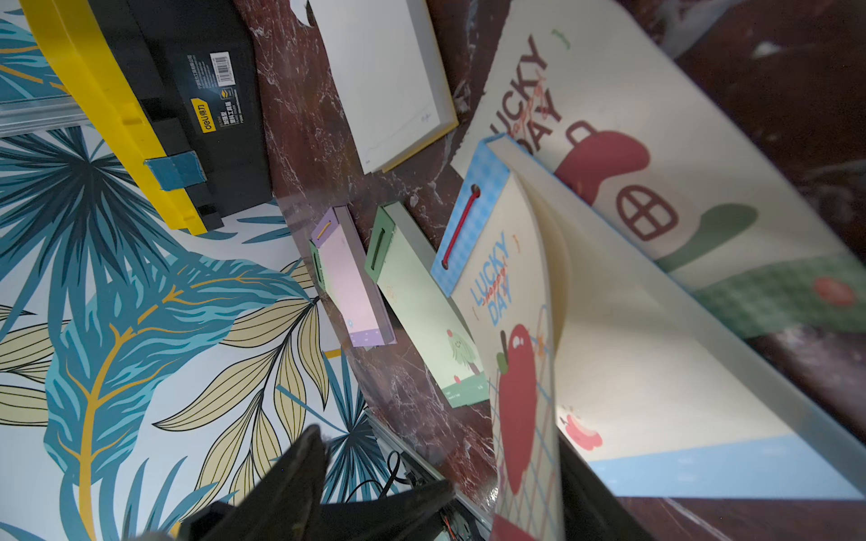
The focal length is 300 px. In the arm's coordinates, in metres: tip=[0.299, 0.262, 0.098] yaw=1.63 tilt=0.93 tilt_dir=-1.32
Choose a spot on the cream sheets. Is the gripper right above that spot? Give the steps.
Cream sheets: at (657, 375)
Where the gripper would land: (558, 333)
Gap right in the picture ≈ 0.034 m
Gap up in the picture ≈ 0.008 m, ignoring height (the point only appears below the landing spot because of the viewpoint)
Picture right, in the arm's axes = (cos(yaw), sin(yaw)) = (cos(1.63), sin(1.63)) = (-0.059, 0.998)
Picture up, in the arm's axes = (-sin(yaw), cos(yaw)) = (-0.998, -0.059)
Move = gap right × picture right + gap up × picture up = 0.034 × (-0.059, 0.998) + 0.008 × (-0.998, -0.059) = (-0.010, 0.033) m
Target = tip + move = (0.299, 0.262) + (-0.010, 0.033) = (0.289, 0.295) m
Distance to move = √((-0.010)² + 0.033²) = 0.034 m
Lined up (within 0.02 m)? 0.034 ≥ 0.02, so no
